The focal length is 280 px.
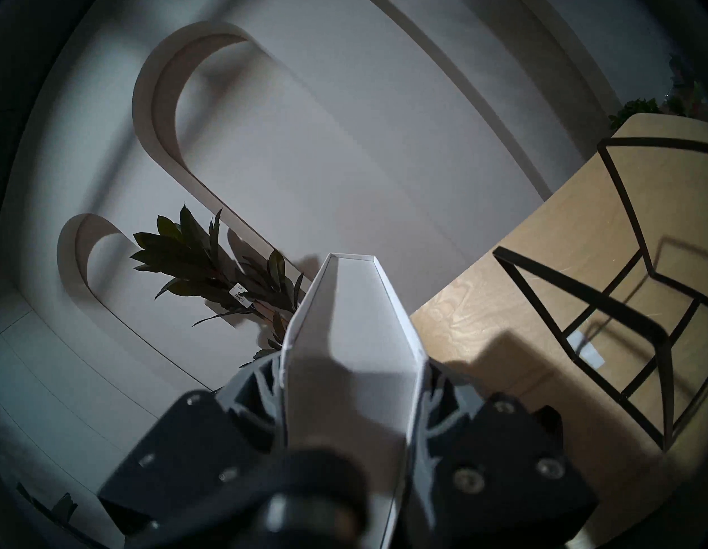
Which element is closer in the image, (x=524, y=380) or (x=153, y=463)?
(x=153, y=463)

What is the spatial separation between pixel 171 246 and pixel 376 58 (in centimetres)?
126.7

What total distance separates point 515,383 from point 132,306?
2.363m

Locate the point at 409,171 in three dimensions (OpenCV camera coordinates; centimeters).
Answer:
(27.2, -50.4, 132.0)

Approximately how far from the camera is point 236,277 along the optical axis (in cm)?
145.3

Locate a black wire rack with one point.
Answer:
[598,296]

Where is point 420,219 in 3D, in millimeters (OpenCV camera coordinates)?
(394, -324, 1605)

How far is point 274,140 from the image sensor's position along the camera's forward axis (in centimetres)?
144.5

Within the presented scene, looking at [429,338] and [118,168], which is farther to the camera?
[118,168]

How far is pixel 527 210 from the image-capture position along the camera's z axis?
1.385 meters

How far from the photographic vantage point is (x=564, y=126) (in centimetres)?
139.1

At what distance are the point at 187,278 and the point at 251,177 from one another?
67.4cm

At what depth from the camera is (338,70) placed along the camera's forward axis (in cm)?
115.8

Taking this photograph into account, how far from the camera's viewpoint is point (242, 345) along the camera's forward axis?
191.1cm

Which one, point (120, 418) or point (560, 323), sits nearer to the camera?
point (560, 323)

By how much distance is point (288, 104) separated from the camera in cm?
137.8

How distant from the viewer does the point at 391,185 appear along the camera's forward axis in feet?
5.034

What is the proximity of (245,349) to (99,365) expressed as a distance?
3.925 feet
